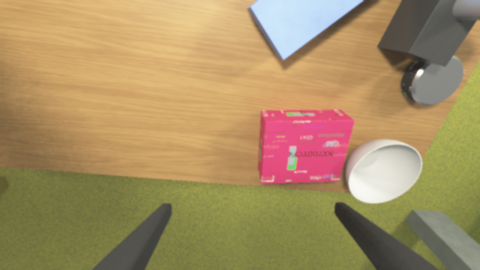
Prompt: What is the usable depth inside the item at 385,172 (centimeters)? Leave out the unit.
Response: 6.6

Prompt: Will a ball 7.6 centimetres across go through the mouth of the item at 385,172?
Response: Yep

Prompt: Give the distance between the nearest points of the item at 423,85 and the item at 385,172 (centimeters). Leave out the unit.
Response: 7.1

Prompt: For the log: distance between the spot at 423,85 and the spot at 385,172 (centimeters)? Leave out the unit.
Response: 18.3

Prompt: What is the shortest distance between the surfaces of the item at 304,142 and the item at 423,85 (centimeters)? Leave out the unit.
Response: 10.8

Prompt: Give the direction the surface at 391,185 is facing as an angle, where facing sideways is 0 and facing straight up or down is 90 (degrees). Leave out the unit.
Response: 20

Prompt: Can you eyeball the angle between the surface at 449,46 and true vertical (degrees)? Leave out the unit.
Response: 90

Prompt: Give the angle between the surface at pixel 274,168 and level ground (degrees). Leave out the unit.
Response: 0

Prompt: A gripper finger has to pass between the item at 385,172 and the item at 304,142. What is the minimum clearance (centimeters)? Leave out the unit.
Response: 0.9

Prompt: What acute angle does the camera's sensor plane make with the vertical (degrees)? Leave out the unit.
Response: 63

